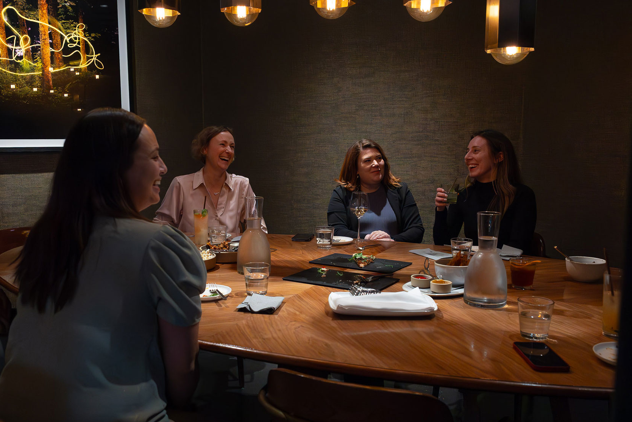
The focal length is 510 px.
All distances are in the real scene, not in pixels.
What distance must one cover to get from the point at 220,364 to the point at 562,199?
2643mm

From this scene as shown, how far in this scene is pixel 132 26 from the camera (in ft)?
13.7

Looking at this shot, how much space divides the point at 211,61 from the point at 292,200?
1.56 metres

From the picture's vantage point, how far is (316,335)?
146cm

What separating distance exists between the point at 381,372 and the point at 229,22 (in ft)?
14.4

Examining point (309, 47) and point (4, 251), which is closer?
point (4, 251)

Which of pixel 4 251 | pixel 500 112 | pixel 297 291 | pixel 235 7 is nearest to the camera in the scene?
pixel 297 291

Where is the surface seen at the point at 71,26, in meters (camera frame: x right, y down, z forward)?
(-1.80, -1.36, 3.76)

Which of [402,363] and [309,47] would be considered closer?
[402,363]

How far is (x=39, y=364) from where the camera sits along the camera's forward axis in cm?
111

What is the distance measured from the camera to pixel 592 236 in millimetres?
3419

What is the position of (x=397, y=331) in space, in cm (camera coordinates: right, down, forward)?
(24, 35, 150)

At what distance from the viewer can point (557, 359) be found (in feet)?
4.12

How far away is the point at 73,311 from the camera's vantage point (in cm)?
113

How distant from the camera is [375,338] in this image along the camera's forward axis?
4.73 ft

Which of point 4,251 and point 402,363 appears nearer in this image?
point 402,363

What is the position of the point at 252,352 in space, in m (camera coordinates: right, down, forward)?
(-0.17, 0.37, 1.33)

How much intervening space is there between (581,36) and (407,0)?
1.94 metres

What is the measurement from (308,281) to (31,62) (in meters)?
2.81

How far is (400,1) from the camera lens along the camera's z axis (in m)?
4.34

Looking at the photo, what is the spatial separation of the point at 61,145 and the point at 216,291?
8.32 ft

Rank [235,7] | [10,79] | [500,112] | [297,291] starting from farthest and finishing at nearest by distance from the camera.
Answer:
[500,112] > [10,79] > [235,7] > [297,291]

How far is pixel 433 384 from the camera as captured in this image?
1173 millimetres
